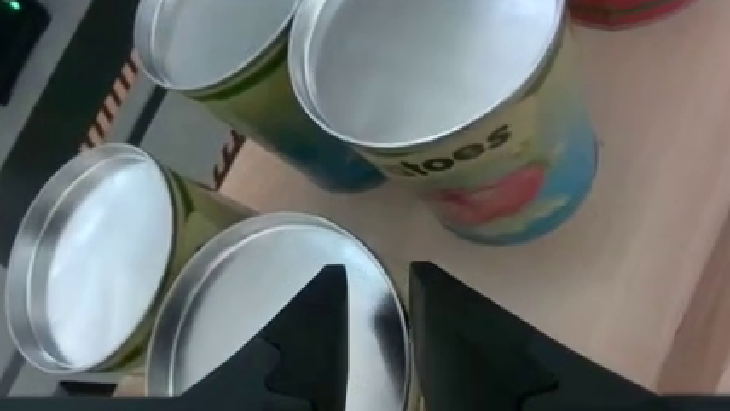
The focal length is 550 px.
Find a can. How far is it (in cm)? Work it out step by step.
Position in the image: (434, 65)
Opposite edges: (302, 104), (571, 52)
Span in pixels = √((571 − 302)² + (104 − 52)²) = 274 px
Real span ≈ 6.3 cm
Depth = focal length × real span ÷ span in pixels = 550 × 6.3 ÷ 274 = 12.6 cm
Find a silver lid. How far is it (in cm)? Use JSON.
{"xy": [430, 14], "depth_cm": 13.1}
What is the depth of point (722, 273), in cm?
28.8
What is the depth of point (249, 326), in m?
0.14
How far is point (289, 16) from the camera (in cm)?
14.9
